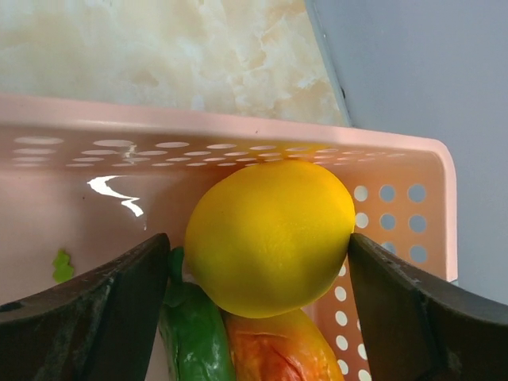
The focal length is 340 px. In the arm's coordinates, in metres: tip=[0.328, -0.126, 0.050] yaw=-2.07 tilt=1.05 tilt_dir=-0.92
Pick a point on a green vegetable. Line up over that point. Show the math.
Green vegetable: pixel (197, 333)
Going straight down, the gripper lands at: (258, 240)
Gap right in the image ≈ -0.025 m
Gap up in the image ≈ -0.038 m
Image right, in the arm's axes = (cos(yaw), sin(yaw)) = (cos(-2.07), sin(-2.07)) = (-0.479, -0.878)
Image up, in the arm's axes = (-sin(yaw), cos(yaw)) = (0.878, -0.479)
Move = gap right · image right + gap up · image up = -0.025 · (-0.479, -0.878) + (-0.038) · (0.878, -0.479) = (-0.021, 0.040) m
Goal = tip + move = (0.328, -0.126) + (-0.021, 0.040) = (0.307, -0.086) m
Distance to move = √((-0.021)² + 0.040²) = 0.045 m
Lined up before moving (within 0.02 m)? 0.045 ≥ 0.02, so no
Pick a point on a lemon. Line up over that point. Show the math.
Lemon: pixel (271, 236)
Going straight down, the gripper lands at: (258, 240)
Gap right in the image ≈ -0.011 m (measured in the arm's xy plane; from this camera angle, the point appears right of the landing spot)
Gap up in the image ≈ 0.003 m
Image right, in the arm's axes = (cos(yaw), sin(yaw)) = (cos(-2.07), sin(-2.07)) = (-0.479, -0.878)
Image up, in the arm's axes = (-sin(yaw), cos(yaw)) = (0.878, -0.479)
Move = gap right · image right + gap up · image up = -0.011 · (-0.479, -0.878) + 0.003 · (0.878, -0.479) = (0.008, 0.008) m
Goal = tip + move = (0.328, -0.126) + (0.008, 0.008) = (0.336, -0.118) m
Distance to move = √(0.008² + 0.008²) = 0.011 m
Lined up before moving (within 0.02 m)? 0.011 < 0.02, so yes
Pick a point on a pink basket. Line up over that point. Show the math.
Pink basket: pixel (26, 198)
Going straight down, the gripper lands at: (258, 240)
Gap right in the image ≈ -0.083 m
Gap up in the image ≈ 0.016 m
Image right, in the arm's axes = (cos(yaw), sin(yaw)) = (cos(-2.07), sin(-2.07)) = (-0.479, -0.878)
Image up, in the arm's axes = (-sin(yaw), cos(yaw)) = (0.878, -0.479)
Move = gap right · image right + gap up · image up = -0.083 · (-0.479, -0.878) + 0.016 · (0.878, -0.479) = (0.054, 0.065) m
Goal = tip + move = (0.328, -0.126) + (0.054, 0.065) = (0.382, -0.061) m
Distance to move = √(0.054² + 0.065²) = 0.085 m
Lined up before moving (within 0.02 m)? 0.085 ≥ 0.02, so no
